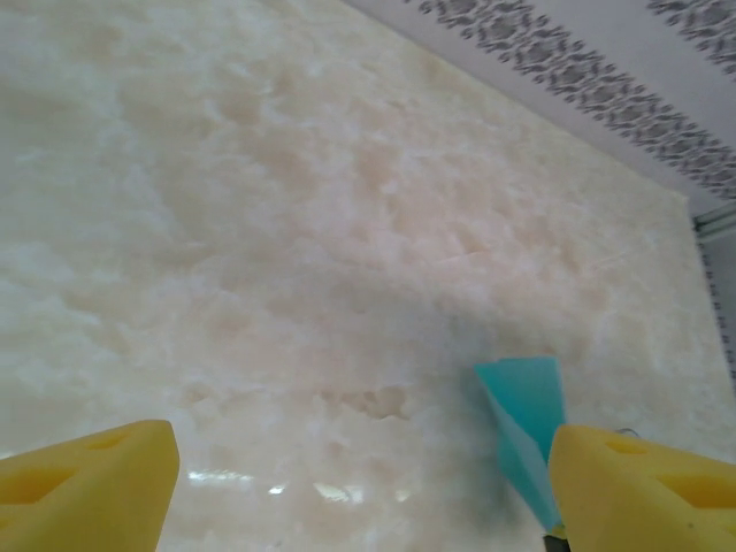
Q1. Work out how far the spot at pixel 485,46 is from the camera's viewpoint.
(A) 54.0 cm (B) 12.6 cm (C) 26.1 cm
A1. (A) 54.0 cm

Q2. If you measured straight from the spot at pixel 363,277 to the spot at pixel 43,40 with a ruler, what would you get?
(A) 50.4 cm (B) 17.2 cm (C) 10.1 cm (D) 29.5 cm
A2. (D) 29.5 cm

Q3. Would the spot at pixel 381,528 be farther from the viewpoint than the spot at pixel 694,482?
(A) No (B) Yes
A3. (B) Yes

Q4. Camera distance of the spot at pixel 69,89?
(A) 14.7 cm (B) 31.9 cm (C) 6.8 cm
A4. (B) 31.9 cm

Q5. Depth of the spot at pixel 468,145 from the viewer?
(A) 157.7 cm (B) 52.4 cm (C) 273.5 cm (D) 90.9 cm
A5. (B) 52.4 cm

